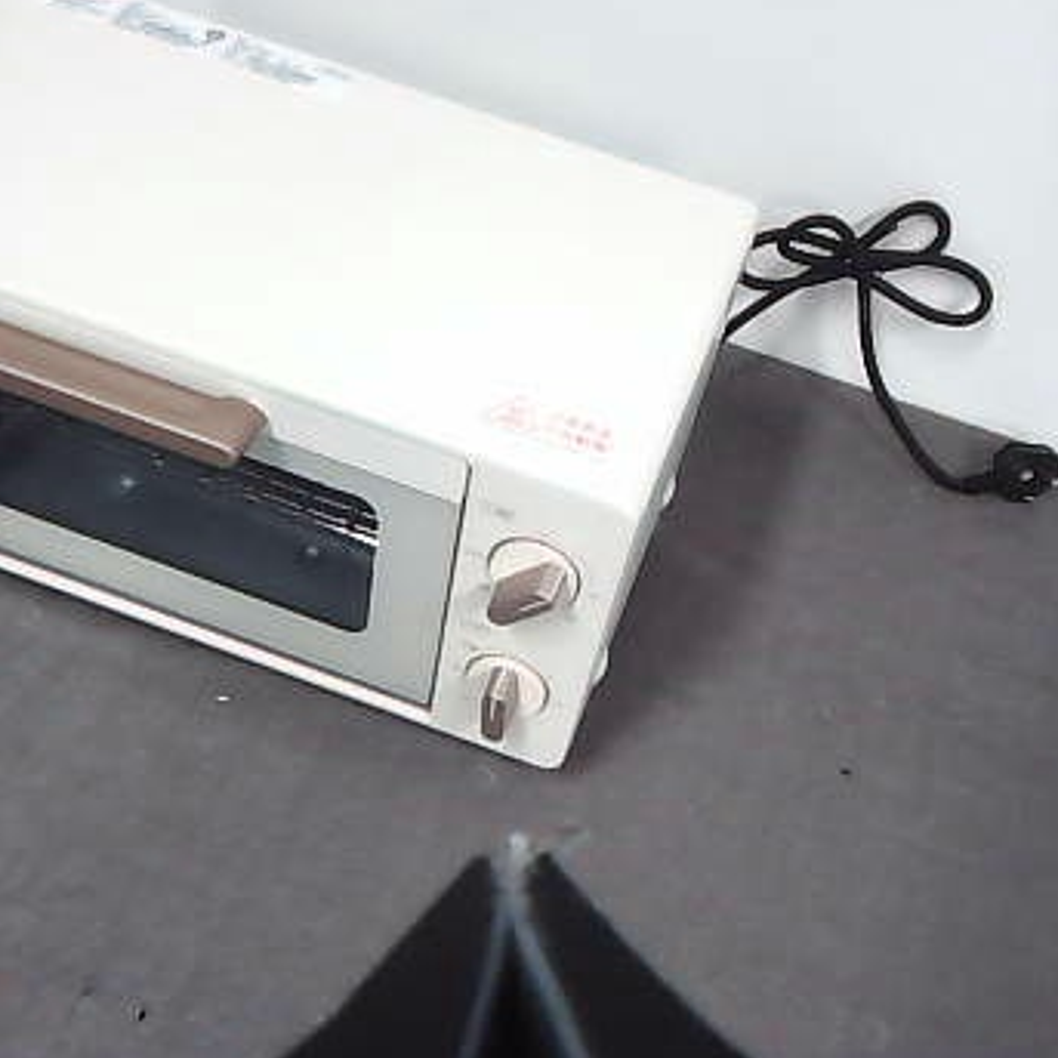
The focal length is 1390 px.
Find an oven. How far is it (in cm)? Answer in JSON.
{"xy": [303, 195], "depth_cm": 57.6}
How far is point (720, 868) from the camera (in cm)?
64.6
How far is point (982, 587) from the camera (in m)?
0.79
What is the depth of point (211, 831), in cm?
61.4
